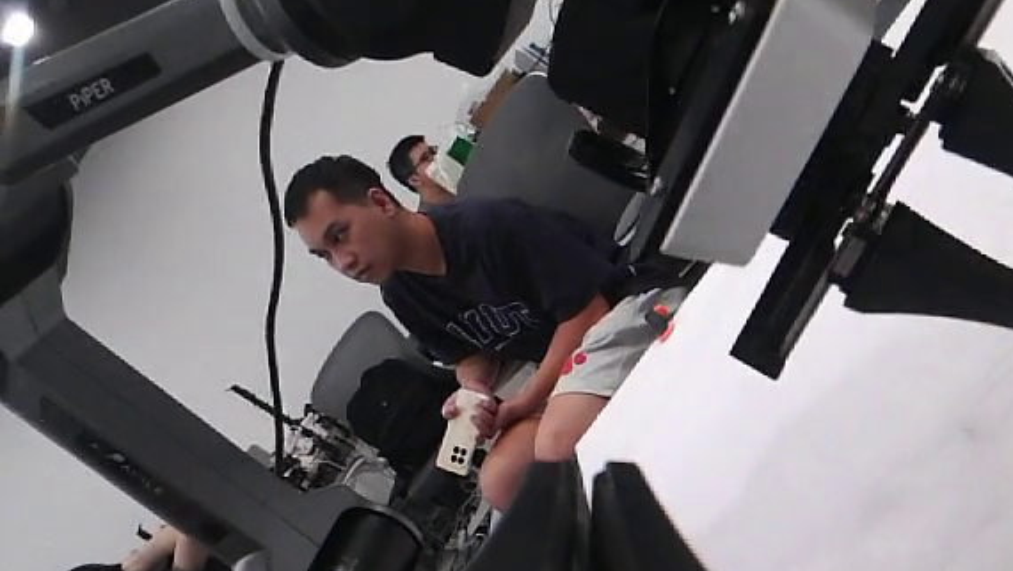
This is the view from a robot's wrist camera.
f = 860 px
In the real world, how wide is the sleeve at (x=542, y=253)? Around 18.8 cm across.
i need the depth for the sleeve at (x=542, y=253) 184.2 cm or so.
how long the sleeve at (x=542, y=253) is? Probably 28.9 cm.
